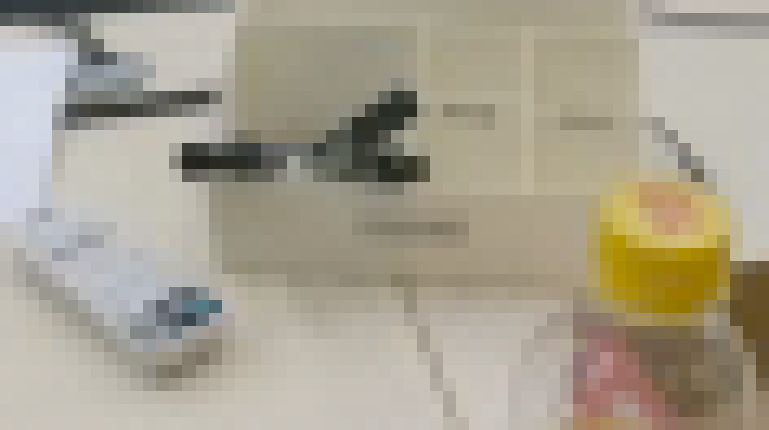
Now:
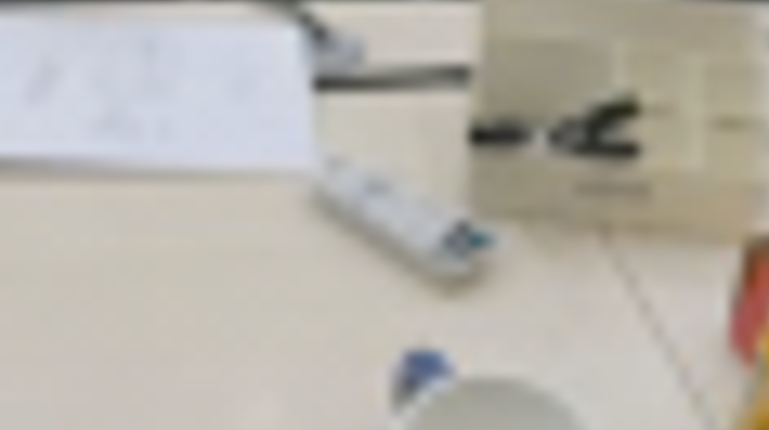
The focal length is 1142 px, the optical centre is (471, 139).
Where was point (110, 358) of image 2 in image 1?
out of view
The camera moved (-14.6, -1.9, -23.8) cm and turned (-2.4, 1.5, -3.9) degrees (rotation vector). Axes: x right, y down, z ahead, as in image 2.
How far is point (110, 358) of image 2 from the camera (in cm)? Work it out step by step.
Same point in image 1: out of view, so can't triangulate
Depth by eye ≈ 64.4 cm
